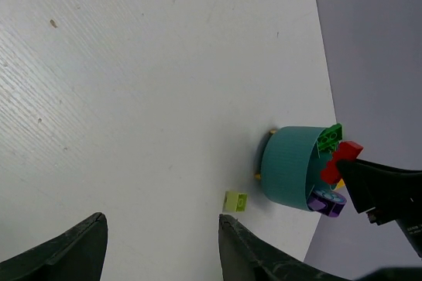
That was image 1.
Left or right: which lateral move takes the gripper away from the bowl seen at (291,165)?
left
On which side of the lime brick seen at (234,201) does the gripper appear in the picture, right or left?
left
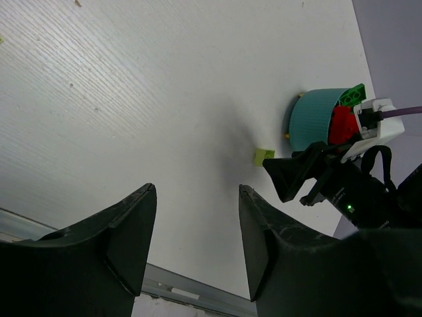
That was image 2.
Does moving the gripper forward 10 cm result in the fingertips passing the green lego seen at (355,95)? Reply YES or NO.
NO
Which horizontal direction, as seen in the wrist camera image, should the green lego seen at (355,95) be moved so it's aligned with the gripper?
left
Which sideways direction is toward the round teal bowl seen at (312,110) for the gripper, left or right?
right
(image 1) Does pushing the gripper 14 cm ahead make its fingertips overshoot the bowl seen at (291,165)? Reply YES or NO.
NO
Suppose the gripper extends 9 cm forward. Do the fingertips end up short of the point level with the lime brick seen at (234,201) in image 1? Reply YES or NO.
YES
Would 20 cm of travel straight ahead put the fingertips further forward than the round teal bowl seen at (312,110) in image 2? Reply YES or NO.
NO
